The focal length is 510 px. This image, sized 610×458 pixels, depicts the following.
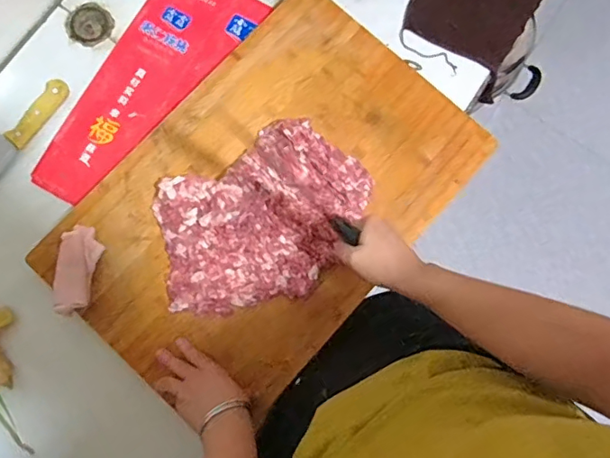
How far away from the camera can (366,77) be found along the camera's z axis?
2.408ft

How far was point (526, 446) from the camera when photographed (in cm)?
28.6

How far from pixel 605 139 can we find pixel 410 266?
52.47 inches

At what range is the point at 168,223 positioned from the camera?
0.662m

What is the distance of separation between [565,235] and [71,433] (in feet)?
4.654

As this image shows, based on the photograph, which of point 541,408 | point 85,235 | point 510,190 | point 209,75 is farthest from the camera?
point 510,190

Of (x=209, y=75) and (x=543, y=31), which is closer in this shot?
(x=209, y=75)

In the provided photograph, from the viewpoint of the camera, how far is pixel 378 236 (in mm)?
571

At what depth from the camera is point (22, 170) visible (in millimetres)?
681

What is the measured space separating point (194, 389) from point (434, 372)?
0.893ft

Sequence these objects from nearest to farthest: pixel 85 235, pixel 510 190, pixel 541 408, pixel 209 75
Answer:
1. pixel 541 408
2. pixel 85 235
3. pixel 209 75
4. pixel 510 190

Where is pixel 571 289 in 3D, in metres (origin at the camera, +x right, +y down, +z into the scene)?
(0.748, 0.171, 1.503)

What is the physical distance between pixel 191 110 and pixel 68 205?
0.720 ft

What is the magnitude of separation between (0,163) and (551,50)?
1629 millimetres

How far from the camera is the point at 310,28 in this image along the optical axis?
736 mm

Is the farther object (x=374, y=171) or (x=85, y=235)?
(x=374, y=171)

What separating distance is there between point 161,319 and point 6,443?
25.2cm

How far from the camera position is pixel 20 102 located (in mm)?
698

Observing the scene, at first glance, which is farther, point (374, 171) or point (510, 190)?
point (510, 190)

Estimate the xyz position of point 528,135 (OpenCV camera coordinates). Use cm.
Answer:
(66.7, -28.2, 158.1)

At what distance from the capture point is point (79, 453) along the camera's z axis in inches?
25.42

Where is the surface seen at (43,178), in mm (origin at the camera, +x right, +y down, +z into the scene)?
(-370, -72, 686)

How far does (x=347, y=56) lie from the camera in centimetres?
73.5
